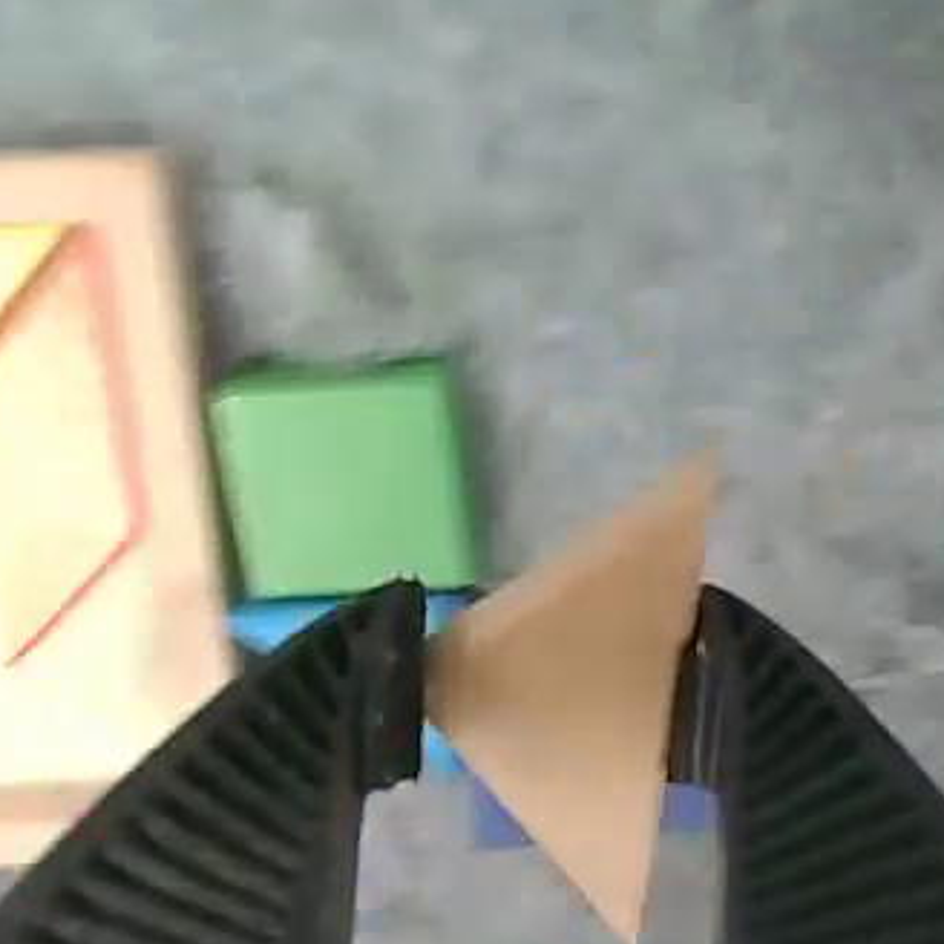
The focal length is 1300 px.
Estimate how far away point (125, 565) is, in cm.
21.1
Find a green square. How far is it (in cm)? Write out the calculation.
Pixel: (343, 476)
Opposite edges: (220, 485), (467, 472)
Span in pixels = √((467 − 220)² + (485 − 472)²) = 247 px
True span ≈ 3.9 cm
Distance from the camera = focal length × true span / span in pixels = 1300 × 3.9 / 247 = 20.5 cm
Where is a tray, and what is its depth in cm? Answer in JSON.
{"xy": [179, 401], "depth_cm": 19.9}
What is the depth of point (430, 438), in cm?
20.1
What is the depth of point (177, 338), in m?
0.20
